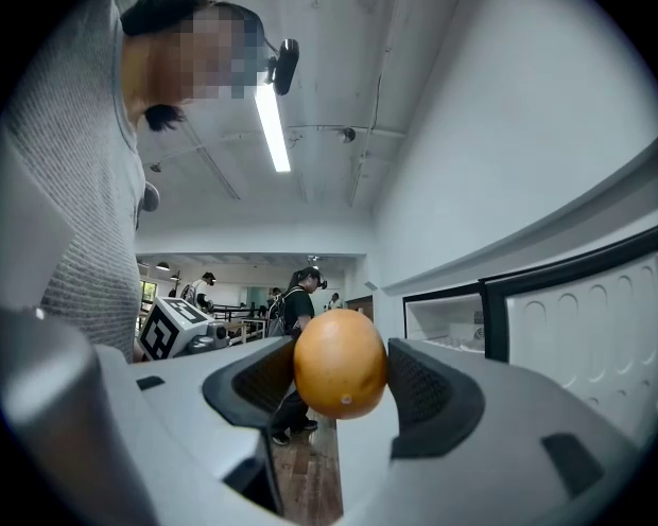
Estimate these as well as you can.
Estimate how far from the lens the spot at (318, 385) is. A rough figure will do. approximately 7 centimetres
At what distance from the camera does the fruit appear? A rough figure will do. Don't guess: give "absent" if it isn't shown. approximately 8 centimetres
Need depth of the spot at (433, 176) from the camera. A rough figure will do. approximately 107 centimetres
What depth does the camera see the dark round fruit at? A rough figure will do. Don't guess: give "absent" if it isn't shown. absent
